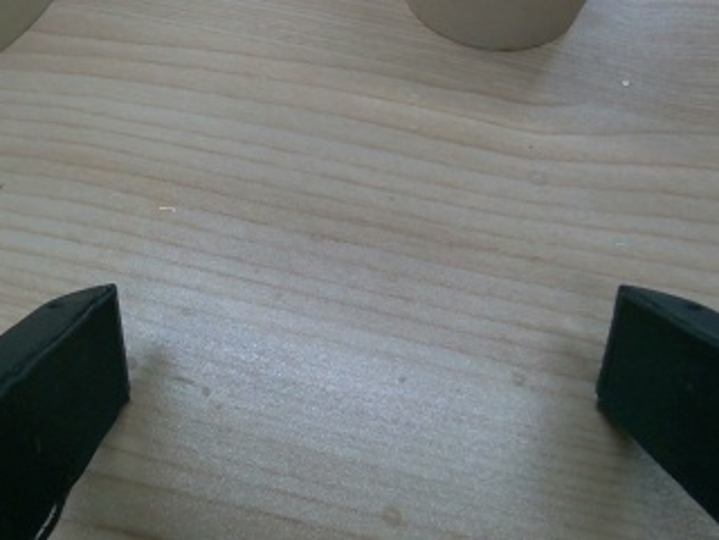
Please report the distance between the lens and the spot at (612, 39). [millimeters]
150 millimeters
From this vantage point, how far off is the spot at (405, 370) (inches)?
4.0 inches
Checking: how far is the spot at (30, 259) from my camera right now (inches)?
4.2 inches
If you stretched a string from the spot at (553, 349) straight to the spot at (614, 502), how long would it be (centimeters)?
3.0 centimeters
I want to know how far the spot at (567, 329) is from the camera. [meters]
0.108 meters
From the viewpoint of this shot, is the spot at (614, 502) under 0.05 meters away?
No
